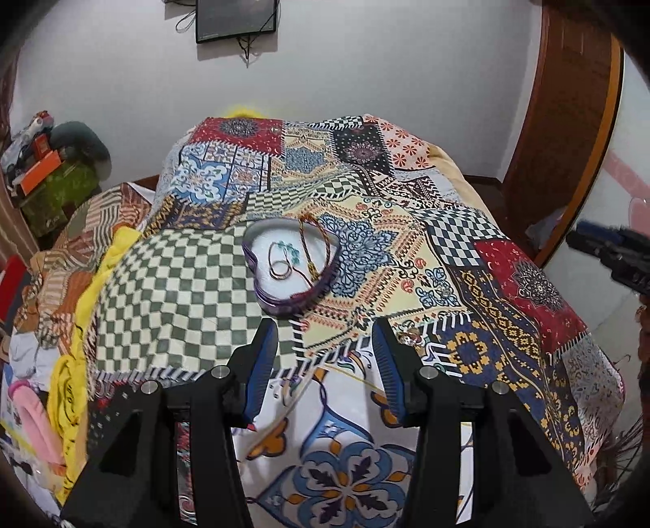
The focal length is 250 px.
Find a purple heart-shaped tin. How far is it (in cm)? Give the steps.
Pixel: (260, 271)
Opposite edges: (253, 275), (340, 250)
Size in the image = √((340 − 253)² + (275 − 250)²) = 91 px
True size ≈ 8.9 cm
Depth = focal length × true size ÷ size in the image = 250 × 8.9 ÷ 91 = 24.5 cm
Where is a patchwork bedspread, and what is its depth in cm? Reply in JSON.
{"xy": [365, 260], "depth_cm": 27.2}
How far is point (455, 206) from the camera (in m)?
0.404
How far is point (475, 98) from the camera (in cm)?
123.1
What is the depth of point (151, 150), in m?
1.102
